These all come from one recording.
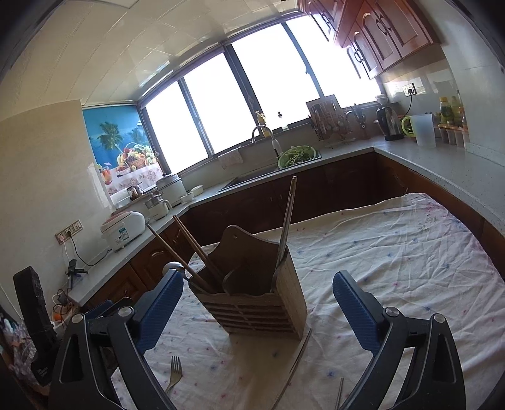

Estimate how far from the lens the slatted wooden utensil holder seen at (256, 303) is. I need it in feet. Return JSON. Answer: {"answer_ft": 0.8}
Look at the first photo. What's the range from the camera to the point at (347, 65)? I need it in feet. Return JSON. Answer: {"answer_ft": 4.2}
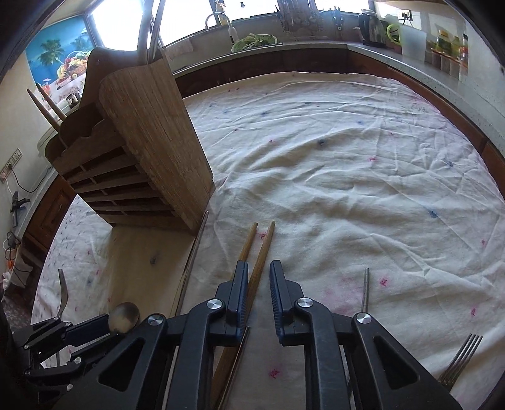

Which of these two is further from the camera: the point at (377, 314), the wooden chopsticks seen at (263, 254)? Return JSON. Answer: {"answer": "wooden chopsticks seen at (263, 254)"}
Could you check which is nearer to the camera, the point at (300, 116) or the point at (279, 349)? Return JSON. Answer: {"answer": "point at (279, 349)"}
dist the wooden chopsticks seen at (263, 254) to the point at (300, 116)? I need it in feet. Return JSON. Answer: {"answer_ft": 0.7}
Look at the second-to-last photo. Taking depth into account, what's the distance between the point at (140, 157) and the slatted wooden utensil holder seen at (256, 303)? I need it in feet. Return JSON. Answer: {"answer_ft": 7.4}
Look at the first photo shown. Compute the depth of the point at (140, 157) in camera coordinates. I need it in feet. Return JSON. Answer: {"answer_ft": 6.2}
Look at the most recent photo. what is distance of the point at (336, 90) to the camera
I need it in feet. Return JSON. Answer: {"answer_ft": 0.9}
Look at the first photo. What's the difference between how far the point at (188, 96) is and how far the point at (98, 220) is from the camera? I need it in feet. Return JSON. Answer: {"answer_ft": 2.0}
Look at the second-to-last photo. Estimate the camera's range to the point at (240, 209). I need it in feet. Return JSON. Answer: {"answer_ft": 4.6}
